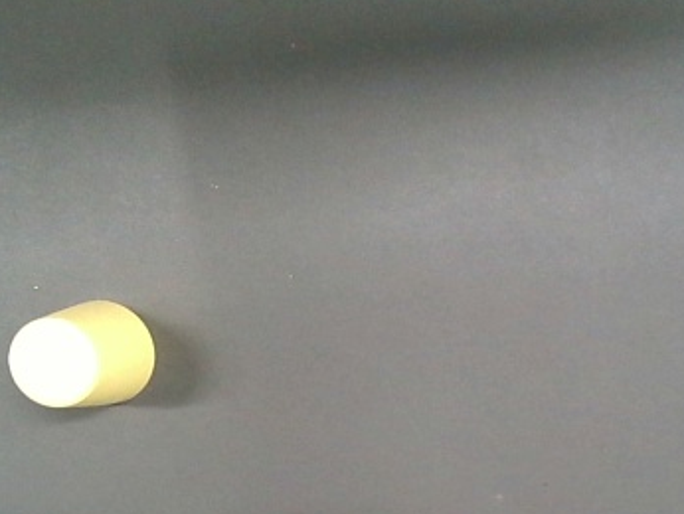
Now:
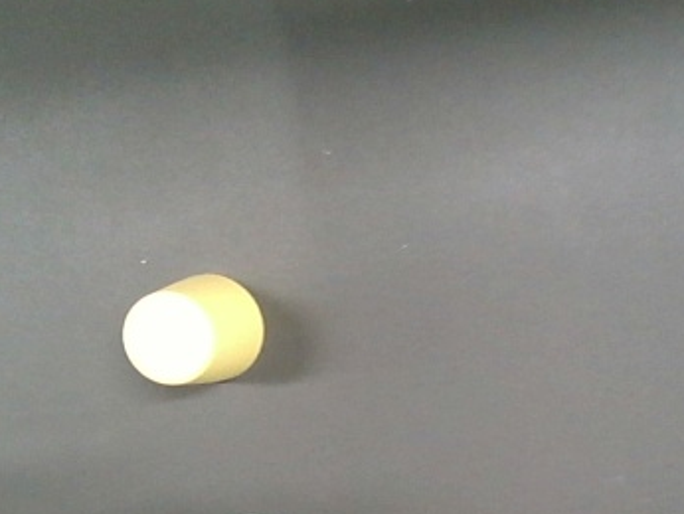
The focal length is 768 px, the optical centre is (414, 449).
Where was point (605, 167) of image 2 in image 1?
[478, 205]
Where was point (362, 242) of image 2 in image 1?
[250, 271]
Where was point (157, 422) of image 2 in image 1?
[50, 443]
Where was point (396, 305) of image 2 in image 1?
[283, 332]
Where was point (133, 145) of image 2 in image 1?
[25, 175]
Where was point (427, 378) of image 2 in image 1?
[314, 402]
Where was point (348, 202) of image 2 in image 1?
[236, 234]
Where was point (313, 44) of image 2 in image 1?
[201, 84]
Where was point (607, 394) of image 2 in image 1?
[485, 417]
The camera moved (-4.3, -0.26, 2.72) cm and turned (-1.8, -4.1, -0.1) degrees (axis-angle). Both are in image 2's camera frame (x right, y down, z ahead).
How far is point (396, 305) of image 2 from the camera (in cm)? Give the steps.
Match in image 1: (283, 332)
Lens distortion: small
Without the rotation = (283, 332) rotated by (1.8, 4.1, 0.1) degrees = (339, 308)
Parallax in x = 339 - 396 = -57 px
Pixels from centre = 339 - 414 = -75 px
Depth = (focal length * move right - pixels from centre * move ahead) / parallax = (768 * (-4.3) - (-75) * 2.72) / (-57) = (-3302.4 - (-204)) / (-57) = -3098.4 / (-57) = 54.4 cm
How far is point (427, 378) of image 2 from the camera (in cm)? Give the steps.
Match in image 1: (314, 402)
Lens distortion: small
Without the rotation = (314, 402) rotated by (1.8, 4.1, 0.1) degrees = (369, 378)
Parallax in x = 369 - 427 = -58 px
Pixels from centre = 369 - 414 = -45 px
Depth = (focal length * move right - pixels from centre * move ahead) / parallax = (768 * (-4.3) - (-45) * 2.72) / (-58) = (-3302.4 - (-122.4)) / (-58) = -3180 / (-58) = 54.8 cm
